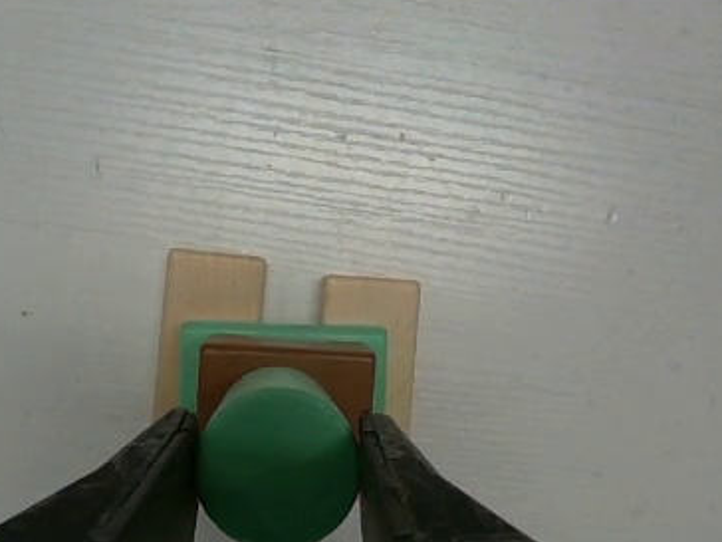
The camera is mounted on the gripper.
**Question:** Plotting raw top-origin pixel (x, y) centers on a standard y-up chart, which point sits nearer the chart's top, the wooden block at (209,284) or the round green block at (278,445)?
**Answer:** the round green block

**Question:** Assuming they are the same real size, which would fill more of this camera's frame, the round green block at (278,445) or the wooden block at (209,284)?
**Answer:** the round green block

**Question:** First claim: the wooden block at (209,284) is not nearer the camera than the round green block at (278,445). Second claim: the round green block at (278,445) is not nearer the camera than the wooden block at (209,284). Which is accurate, the second claim or the first claim?
**Answer:** the first claim

